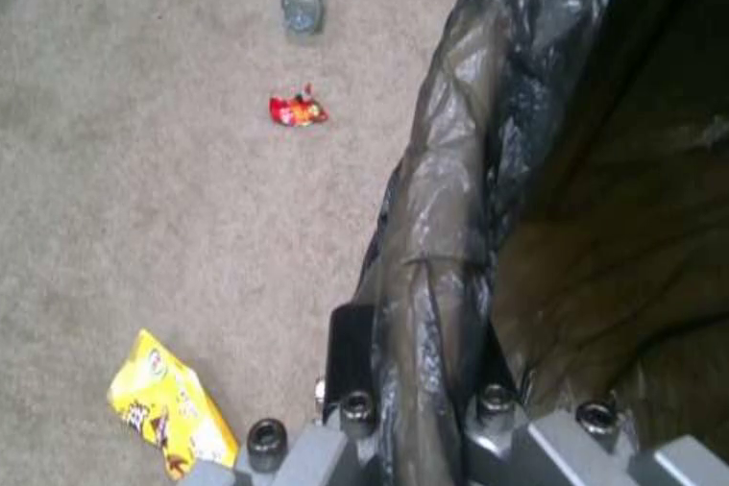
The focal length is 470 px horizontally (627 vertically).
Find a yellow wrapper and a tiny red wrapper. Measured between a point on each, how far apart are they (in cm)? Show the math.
Yellow wrapper: pixel (157, 394), depth: about 46.1 cm
Tiny red wrapper: pixel (301, 110), depth: about 69.6 cm
Offset in the image plane: about 29.2 cm
Depth offset = 69.6 - 46.1 = 23.5 cm
Distance = sqrt(offset in the image plane^2 + depth offset^2) = sqrt(29.2^2 + 23.5^2) = 37.5 cm
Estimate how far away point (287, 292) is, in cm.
55.1
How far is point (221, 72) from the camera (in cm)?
73.2
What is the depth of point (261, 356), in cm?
50.7
